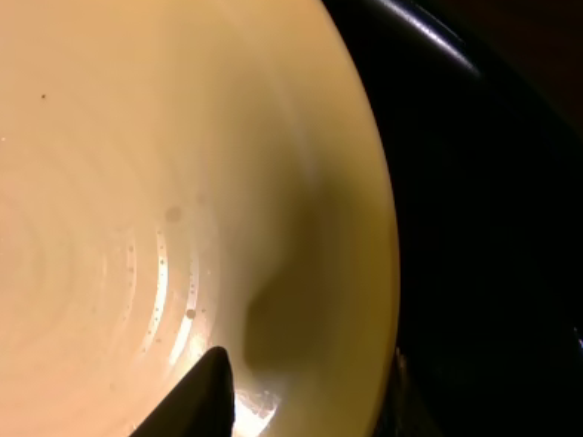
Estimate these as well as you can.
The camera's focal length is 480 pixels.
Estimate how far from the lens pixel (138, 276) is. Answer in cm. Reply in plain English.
11.3 cm.
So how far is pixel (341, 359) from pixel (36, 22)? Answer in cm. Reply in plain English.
That's roughly 9.8 cm.
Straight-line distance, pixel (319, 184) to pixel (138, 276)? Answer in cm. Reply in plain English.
Roughly 5.0 cm in a straight line.
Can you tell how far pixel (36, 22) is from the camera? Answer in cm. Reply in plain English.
It's 10.6 cm away.
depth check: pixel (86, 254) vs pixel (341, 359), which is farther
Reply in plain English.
Pixel (86, 254) is the more distant one.
